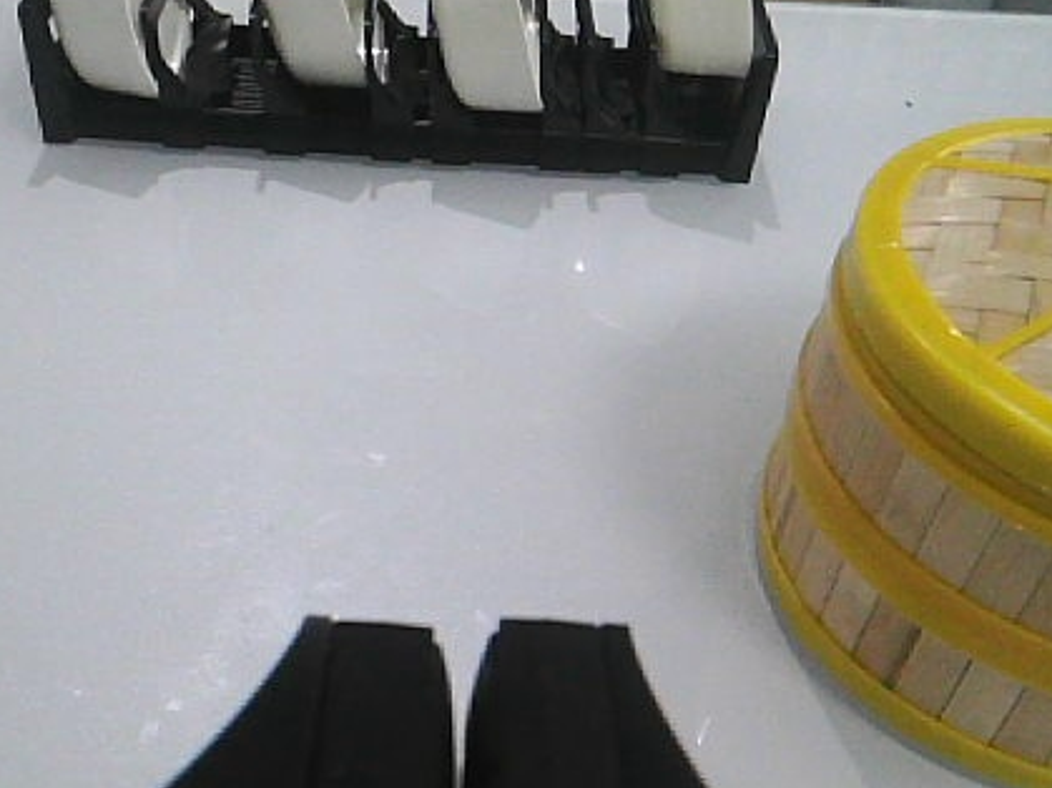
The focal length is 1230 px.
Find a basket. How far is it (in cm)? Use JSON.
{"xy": [1015, 495], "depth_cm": 36.3}
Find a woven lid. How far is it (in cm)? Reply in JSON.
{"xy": [1048, 289], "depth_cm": 38.5}
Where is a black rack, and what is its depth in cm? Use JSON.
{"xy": [618, 114], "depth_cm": 70.3}
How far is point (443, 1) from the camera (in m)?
0.645
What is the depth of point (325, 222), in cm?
65.7
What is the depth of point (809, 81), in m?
0.788
